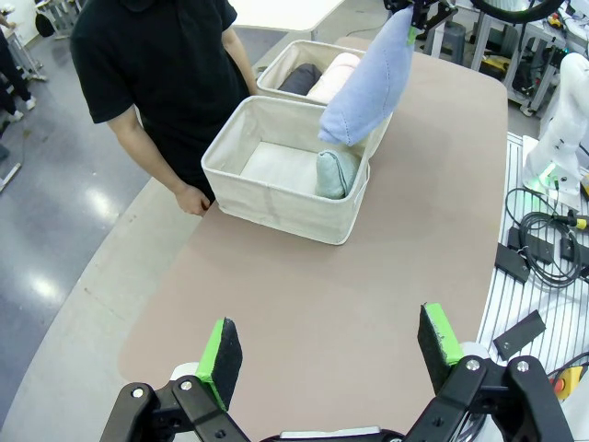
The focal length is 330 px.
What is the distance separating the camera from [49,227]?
181.5 cm

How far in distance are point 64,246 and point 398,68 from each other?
2.058m

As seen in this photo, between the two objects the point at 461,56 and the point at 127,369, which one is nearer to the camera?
the point at 127,369

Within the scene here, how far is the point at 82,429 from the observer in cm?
117.3

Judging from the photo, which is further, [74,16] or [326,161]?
[74,16]

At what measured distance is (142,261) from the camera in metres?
1.638

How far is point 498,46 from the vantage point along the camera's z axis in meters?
2.127

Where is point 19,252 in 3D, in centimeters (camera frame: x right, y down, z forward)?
(-186.7, 19.6, 173.7)

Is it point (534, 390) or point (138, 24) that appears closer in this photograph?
point (534, 390)

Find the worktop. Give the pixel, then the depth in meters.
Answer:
[368,276], 0.599 meters

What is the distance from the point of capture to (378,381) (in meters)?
0.502

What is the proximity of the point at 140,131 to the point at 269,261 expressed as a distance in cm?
45.0

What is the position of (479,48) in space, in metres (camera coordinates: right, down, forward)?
(1.277, -1.198, 1.802)

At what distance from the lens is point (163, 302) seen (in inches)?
23.65

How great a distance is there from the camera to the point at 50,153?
220.8 cm

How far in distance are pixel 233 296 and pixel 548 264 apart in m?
0.796

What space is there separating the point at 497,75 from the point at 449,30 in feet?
1.739

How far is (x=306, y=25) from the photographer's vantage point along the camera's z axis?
1104mm
